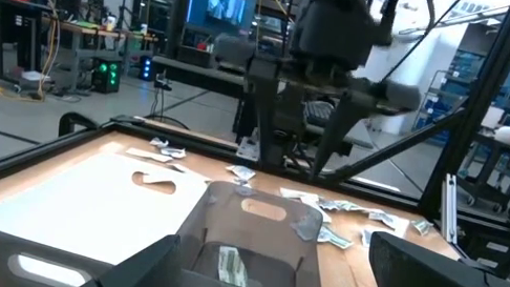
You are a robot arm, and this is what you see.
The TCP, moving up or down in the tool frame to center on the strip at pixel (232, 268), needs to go 15.8 centimeters down.
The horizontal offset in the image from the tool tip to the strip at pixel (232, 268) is 2.2 centimeters to the left.
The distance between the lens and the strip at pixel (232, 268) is 37.4 centimeters.
